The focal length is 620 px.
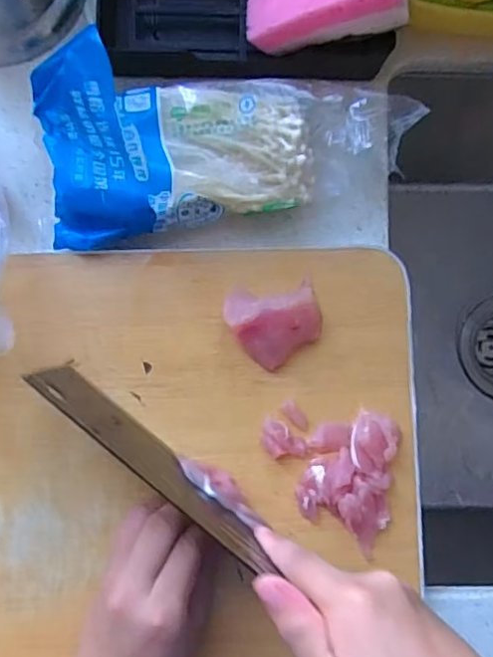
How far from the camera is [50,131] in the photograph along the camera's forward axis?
1.207 feet

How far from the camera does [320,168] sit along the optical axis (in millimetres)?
411

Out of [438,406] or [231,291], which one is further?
[438,406]

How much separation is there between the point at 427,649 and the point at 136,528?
0.522 feet

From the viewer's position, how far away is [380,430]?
38.2 cm

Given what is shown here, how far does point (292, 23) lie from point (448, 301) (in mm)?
360

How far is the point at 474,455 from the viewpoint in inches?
24.59

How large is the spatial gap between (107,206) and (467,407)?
1.407 feet

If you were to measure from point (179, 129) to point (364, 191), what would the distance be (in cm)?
12.8

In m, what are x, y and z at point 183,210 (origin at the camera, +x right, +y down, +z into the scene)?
(-0.038, -0.072, 0.381)

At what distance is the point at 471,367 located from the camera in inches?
25.19

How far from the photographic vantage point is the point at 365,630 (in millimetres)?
275

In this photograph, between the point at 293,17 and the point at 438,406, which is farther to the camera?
the point at 438,406

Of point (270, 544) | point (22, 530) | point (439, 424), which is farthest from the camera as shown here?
point (439, 424)

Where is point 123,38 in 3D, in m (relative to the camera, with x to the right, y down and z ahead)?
(-0.081, -0.191, 0.411)

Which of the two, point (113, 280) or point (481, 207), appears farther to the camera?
point (481, 207)

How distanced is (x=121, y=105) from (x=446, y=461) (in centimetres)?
45.8

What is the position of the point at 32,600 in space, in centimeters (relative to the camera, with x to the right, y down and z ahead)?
(-13.0, 16.6, 37.4)

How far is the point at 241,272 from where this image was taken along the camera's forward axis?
395 mm

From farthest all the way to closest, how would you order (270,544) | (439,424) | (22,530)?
(439,424) → (22,530) → (270,544)

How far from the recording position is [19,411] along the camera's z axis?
1.243ft

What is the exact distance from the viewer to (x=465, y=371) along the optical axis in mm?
638

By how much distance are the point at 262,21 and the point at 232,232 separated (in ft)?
0.417
